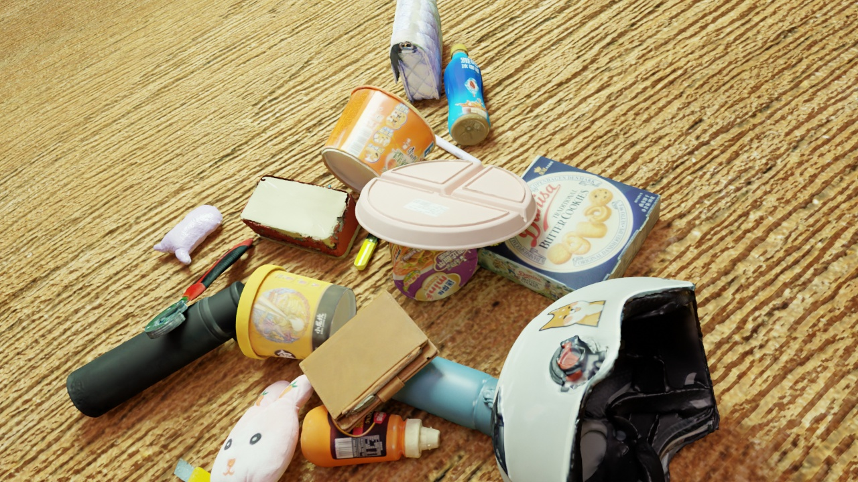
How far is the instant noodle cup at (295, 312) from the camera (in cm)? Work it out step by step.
Edge pixels: (236, 311), (356, 311)
True size parallel to the image plane ≈ 14.9 cm
Size in pixels = 356 - 236 = 120 px
Focal length ≈ 620 px
Depth = focal length * true size / size in pixels = 620 * 14.9 / 120 = 77.0 cm
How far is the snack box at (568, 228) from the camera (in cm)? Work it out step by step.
Edge pixels: (522, 174), (648, 235)
True size parallel to the image plane ≈ 18.0 cm
Size in pixels = sqrt((648 - 522)^2 + (235 - 174)^2) = 140 px
Depth = focal length * true size / size in pixels = 620 * 18.0 / 140 = 79.7 cm
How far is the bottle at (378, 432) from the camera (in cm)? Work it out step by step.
Edge pixels: (300, 429), (438, 446)
True size parallel to the image plane ≈ 15.2 cm
Size in pixels = sqrt((438 - 300)^2 + (446 - 429)^2) = 139 px
Depth = focal length * true size / size in pixels = 620 * 15.2 / 139 = 67.8 cm
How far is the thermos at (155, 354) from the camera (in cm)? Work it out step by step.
Edge pixels: (70, 398), (239, 299)
True size parallel to the image plane ≈ 25.4 cm
Size in pixels = sqrt((239 - 70)^2 + (398 - 299)^2) = 196 px
Depth = focal length * true size / size in pixels = 620 * 25.4 / 196 = 80.3 cm
